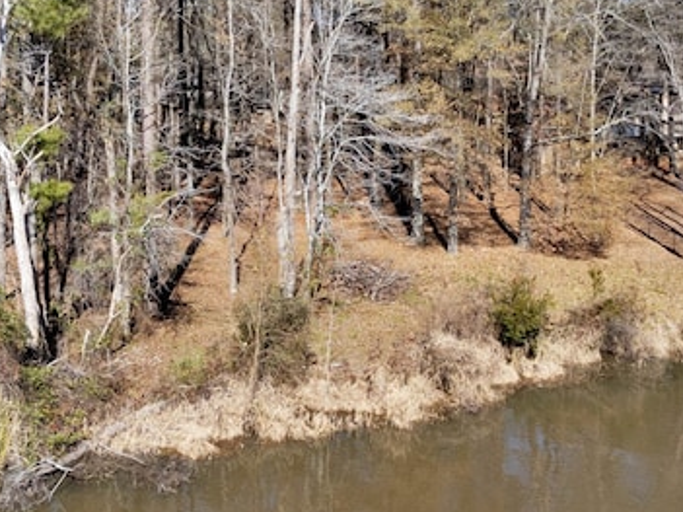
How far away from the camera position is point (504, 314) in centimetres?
1763

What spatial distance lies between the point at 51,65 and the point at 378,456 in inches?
360

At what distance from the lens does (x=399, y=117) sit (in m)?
21.9

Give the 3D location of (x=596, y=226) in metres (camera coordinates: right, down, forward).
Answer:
(8.28, -0.95, 26.71)

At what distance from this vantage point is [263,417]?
14.3 m

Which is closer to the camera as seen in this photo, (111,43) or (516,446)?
(516,446)

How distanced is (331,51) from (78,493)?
38.7 ft

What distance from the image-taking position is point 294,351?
594 inches

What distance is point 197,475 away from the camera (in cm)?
1265

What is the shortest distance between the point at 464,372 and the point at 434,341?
88 cm

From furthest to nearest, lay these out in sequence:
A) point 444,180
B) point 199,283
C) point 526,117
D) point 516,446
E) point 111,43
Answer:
point 444,180 → point 526,117 → point 199,283 → point 111,43 → point 516,446

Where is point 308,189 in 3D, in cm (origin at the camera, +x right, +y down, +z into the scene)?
(-80, -160, 1977)

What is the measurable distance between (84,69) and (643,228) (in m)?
23.8

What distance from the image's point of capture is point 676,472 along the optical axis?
13089 mm

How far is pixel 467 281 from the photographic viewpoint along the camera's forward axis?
22863 millimetres

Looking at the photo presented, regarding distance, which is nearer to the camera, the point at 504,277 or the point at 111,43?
the point at 111,43

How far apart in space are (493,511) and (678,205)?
28.9m

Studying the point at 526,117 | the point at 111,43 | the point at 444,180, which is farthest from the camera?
the point at 444,180

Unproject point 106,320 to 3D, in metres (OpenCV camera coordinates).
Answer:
(-4.58, 1.25, 15.91)

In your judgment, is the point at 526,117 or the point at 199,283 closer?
the point at 199,283

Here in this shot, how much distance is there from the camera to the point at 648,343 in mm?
19468

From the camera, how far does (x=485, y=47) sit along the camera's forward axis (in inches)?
950

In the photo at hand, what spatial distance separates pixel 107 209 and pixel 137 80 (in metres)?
5.82
